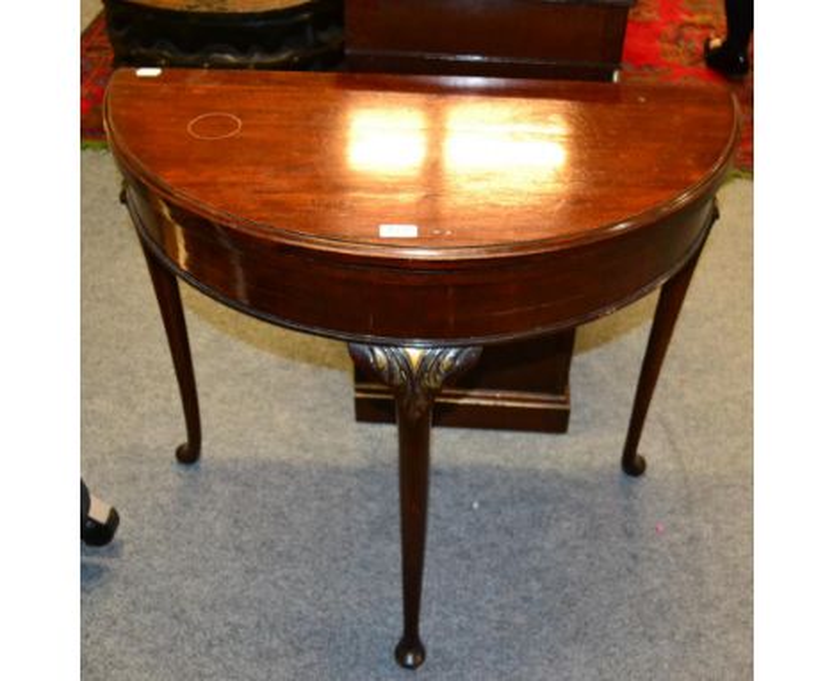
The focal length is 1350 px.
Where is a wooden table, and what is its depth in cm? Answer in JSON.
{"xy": [416, 220], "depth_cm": 171.5}
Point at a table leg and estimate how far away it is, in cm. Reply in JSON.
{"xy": [414, 459], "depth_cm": 186.8}
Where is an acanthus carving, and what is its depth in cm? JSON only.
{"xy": [414, 371], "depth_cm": 176.4}
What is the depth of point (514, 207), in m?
1.739
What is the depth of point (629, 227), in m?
1.714
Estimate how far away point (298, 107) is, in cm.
195.0
